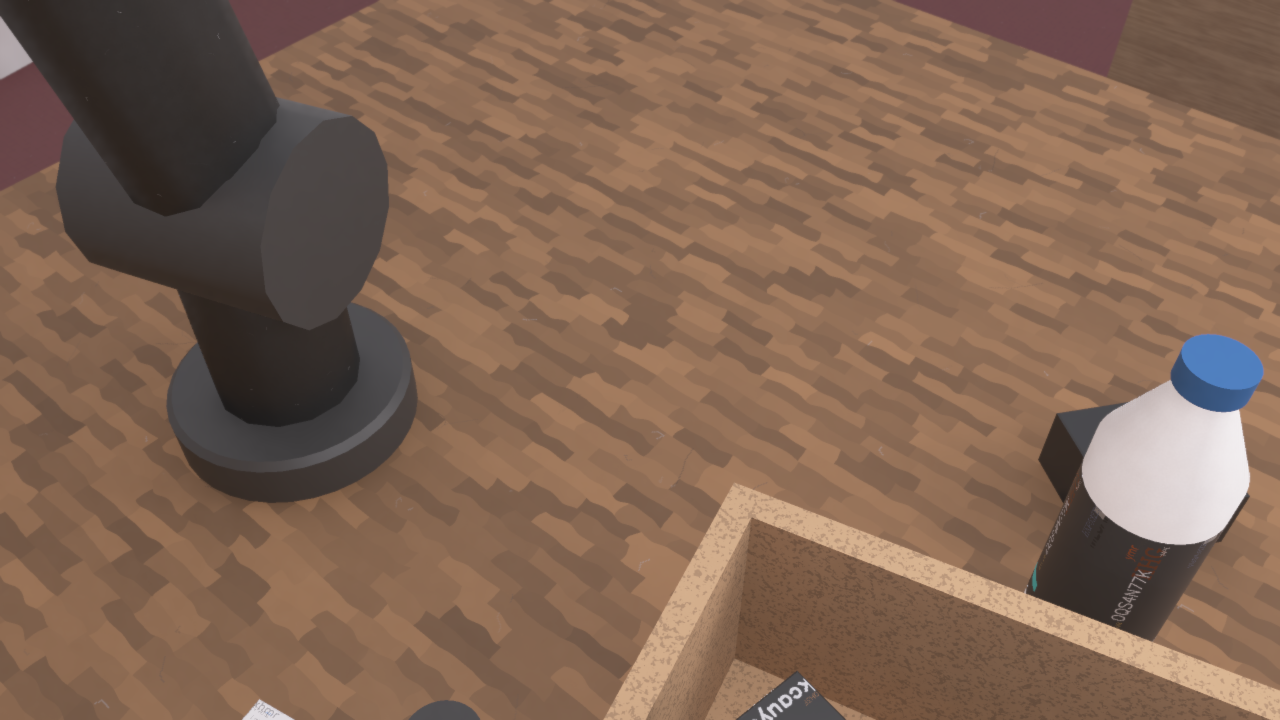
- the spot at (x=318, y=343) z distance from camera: 59.7 cm
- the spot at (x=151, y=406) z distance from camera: 67.9 cm
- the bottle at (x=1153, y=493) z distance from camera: 45.9 cm
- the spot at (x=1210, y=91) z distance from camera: 152.5 cm
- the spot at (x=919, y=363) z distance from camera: 70.5 cm
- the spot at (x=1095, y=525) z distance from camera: 49.0 cm
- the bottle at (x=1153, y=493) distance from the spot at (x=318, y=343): 40.9 cm
